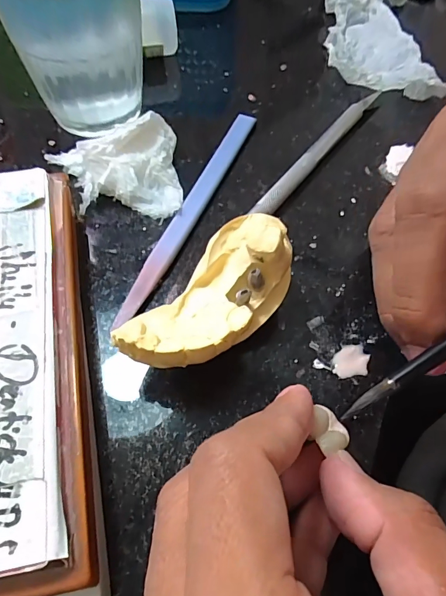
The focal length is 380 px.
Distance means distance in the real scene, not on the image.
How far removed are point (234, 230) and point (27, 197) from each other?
79 mm

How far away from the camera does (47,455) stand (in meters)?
0.095

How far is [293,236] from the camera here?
17.6 cm

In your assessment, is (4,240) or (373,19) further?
(373,19)

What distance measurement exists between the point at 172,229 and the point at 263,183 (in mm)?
52

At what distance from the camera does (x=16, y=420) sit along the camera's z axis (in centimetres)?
10.1

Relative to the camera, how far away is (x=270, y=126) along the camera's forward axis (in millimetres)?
219

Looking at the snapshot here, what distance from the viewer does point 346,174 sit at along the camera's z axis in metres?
0.200

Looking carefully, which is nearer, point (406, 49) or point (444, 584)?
point (444, 584)

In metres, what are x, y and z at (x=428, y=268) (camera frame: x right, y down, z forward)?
(0.056, -0.007, 0.108)

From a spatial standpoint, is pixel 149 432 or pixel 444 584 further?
pixel 149 432

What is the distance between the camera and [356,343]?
14.5cm

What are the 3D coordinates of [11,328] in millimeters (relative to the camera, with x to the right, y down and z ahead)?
(-66, 11, 119)

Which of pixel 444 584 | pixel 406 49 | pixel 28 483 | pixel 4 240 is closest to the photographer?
pixel 444 584

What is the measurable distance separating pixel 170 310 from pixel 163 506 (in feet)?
0.227

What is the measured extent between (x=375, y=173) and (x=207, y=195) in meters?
0.083

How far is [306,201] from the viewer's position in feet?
0.615

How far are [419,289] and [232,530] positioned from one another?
0.277ft

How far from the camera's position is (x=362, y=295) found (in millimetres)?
158

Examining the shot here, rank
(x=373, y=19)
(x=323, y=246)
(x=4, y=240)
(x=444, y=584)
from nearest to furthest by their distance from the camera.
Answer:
(x=444, y=584), (x=4, y=240), (x=323, y=246), (x=373, y=19)

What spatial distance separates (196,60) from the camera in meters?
0.306

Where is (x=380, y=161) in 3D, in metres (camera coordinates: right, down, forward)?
(0.077, -0.063, 0.206)

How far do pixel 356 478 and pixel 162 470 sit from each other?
60 mm
